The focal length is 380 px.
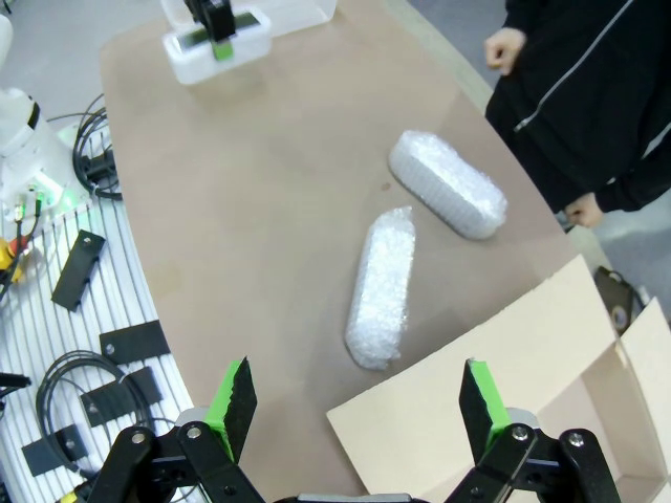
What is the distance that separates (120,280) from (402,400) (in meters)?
0.533

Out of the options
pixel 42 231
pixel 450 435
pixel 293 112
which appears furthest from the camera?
pixel 42 231

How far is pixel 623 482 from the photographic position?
387 millimetres

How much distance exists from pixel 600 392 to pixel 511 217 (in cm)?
29.9

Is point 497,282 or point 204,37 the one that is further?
point 497,282

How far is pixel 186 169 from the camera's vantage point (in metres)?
0.522

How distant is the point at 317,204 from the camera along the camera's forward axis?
1.697 ft

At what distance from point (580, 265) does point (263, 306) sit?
0.388 m

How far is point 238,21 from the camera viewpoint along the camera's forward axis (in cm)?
40.9

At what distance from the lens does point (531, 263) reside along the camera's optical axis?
1.690 ft

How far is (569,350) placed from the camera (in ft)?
1.169

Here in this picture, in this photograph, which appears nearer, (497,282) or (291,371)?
(291,371)

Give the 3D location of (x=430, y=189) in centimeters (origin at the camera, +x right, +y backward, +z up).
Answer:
(12.7, -49.4, 9.5)

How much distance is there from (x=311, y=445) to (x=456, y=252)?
0.318m

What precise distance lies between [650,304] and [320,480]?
1.633 ft

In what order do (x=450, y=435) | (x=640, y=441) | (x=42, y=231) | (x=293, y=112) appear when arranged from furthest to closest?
1. (x=42, y=231)
2. (x=293, y=112)
3. (x=640, y=441)
4. (x=450, y=435)

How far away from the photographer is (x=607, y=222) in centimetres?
168.8

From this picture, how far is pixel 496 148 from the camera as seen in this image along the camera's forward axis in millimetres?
581

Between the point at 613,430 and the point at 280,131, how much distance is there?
2.242ft

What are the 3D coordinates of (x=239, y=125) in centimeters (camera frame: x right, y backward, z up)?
(-14.9, -55.4, 20.9)

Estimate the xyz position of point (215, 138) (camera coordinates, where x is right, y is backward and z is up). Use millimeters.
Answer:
(-184, -544, 185)

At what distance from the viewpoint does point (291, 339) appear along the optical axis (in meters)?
0.453

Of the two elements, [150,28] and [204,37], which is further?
[150,28]
